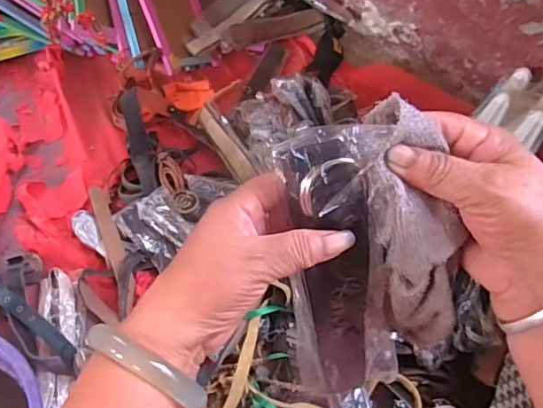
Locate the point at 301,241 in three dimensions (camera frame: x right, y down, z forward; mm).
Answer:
(16, 21, 297)

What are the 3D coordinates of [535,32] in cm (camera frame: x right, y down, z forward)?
(45.1, -29.7, 94.4)

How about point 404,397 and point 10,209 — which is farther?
point 10,209

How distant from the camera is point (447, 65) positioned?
1.111 meters

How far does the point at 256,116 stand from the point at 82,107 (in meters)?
0.398

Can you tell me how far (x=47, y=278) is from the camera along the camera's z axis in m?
0.845

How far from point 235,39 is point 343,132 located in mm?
847

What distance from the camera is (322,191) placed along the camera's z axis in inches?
11.90

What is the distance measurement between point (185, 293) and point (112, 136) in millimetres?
799

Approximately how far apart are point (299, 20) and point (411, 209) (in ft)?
3.312

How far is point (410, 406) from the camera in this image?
2.447 ft

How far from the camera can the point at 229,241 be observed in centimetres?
28.3

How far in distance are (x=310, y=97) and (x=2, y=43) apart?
0.723 meters

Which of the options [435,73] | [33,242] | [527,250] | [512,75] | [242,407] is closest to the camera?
[527,250]

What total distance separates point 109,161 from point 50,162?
0.376ft

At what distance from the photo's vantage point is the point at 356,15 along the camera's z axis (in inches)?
45.51

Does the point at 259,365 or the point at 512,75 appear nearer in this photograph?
the point at 259,365

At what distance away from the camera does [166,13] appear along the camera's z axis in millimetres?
1014

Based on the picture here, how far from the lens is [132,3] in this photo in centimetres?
98.5

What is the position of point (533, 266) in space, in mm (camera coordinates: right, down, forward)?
(133, 31, 287)

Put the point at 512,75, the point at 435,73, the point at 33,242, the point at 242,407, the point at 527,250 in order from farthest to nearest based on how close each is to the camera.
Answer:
the point at 435,73
the point at 512,75
the point at 33,242
the point at 242,407
the point at 527,250

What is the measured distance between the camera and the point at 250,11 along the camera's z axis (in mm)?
1130

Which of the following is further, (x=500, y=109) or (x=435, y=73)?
(x=435, y=73)
